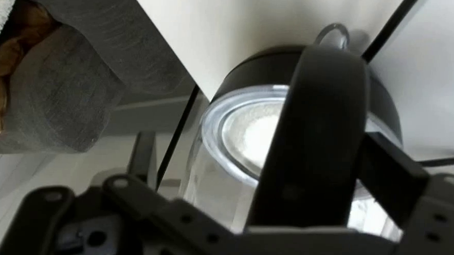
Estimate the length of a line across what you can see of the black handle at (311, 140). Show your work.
Physical span ≈ 3.3 cm
Endpoints: (275, 131), (357, 153)
Span in pixels = √((357 - 275)² + (153 - 131)²) = 85 px
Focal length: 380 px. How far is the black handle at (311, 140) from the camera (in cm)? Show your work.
Distance = focal length · physical span / span in pixels = 380 · 3.3 / 85 = 14.8 cm
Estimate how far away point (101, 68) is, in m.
0.94
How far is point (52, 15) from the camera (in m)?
0.91
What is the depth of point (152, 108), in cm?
189.5
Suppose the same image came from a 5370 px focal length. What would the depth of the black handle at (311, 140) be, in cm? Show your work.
Distance = focal length · physical span / span in pixels = 5370 · 3.3 / 85 = 208.5 cm
